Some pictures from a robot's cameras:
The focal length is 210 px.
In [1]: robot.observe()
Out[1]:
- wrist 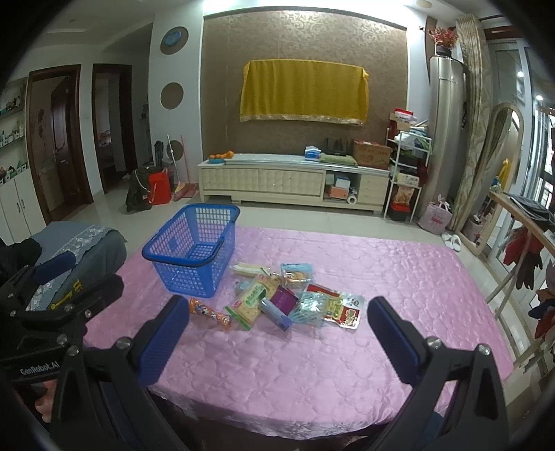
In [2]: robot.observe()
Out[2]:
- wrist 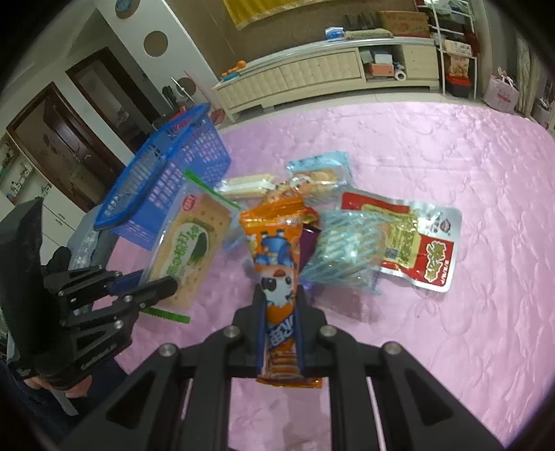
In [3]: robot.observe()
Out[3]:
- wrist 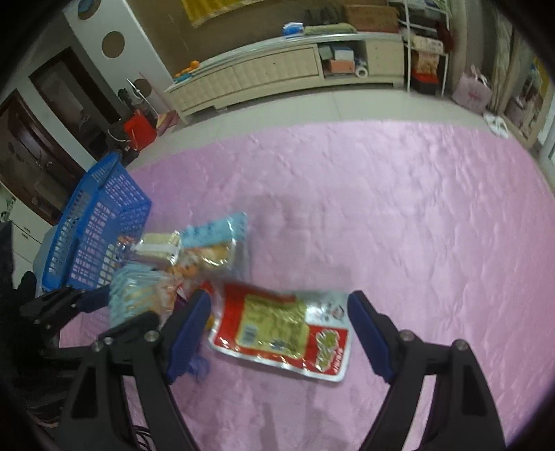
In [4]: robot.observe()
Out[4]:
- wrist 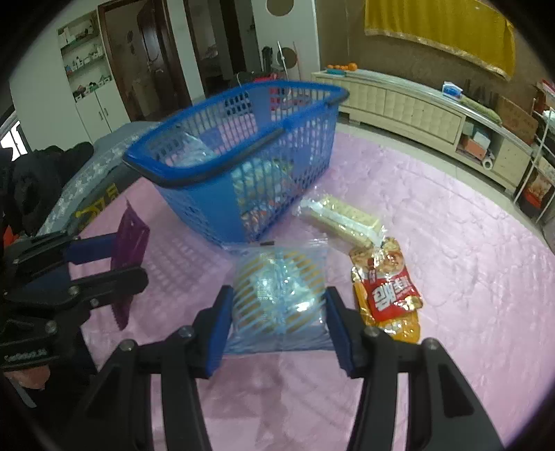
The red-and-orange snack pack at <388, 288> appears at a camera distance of 182 mm.
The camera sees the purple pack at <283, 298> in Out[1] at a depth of 430 mm.
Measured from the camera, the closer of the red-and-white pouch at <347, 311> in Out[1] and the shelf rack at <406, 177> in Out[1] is the red-and-white pouch.
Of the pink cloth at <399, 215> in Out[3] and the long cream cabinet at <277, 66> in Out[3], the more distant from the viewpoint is the long cream cabinet.
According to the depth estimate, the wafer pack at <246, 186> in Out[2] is 277 mm from the camera.
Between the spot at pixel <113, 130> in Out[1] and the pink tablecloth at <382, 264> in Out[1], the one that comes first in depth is the pink tablecloth at <382, 264> in Out[1].
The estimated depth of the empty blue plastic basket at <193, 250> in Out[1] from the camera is 583 mm.
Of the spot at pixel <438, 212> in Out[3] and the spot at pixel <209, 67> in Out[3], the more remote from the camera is the spot at pixel <209, 67> in Out[3].
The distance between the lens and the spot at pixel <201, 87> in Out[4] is 2074 mm.
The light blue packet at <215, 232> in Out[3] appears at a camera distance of 219 mm.
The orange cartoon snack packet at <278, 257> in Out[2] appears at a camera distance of 104 mm.
